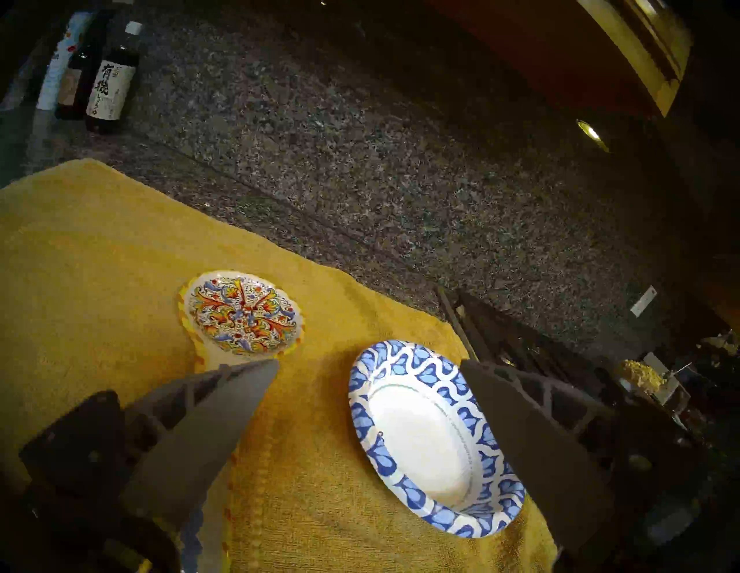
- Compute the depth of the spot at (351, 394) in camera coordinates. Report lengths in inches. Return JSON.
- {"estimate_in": 8.0}
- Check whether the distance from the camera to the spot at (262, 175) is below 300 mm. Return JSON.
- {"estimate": false}
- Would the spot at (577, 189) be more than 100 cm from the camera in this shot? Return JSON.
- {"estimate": false}
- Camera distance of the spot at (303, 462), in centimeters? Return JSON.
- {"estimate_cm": 18.2}
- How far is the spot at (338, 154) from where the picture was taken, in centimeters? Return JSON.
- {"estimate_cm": 52.6}
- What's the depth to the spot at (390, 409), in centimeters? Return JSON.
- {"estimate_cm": 26.0}
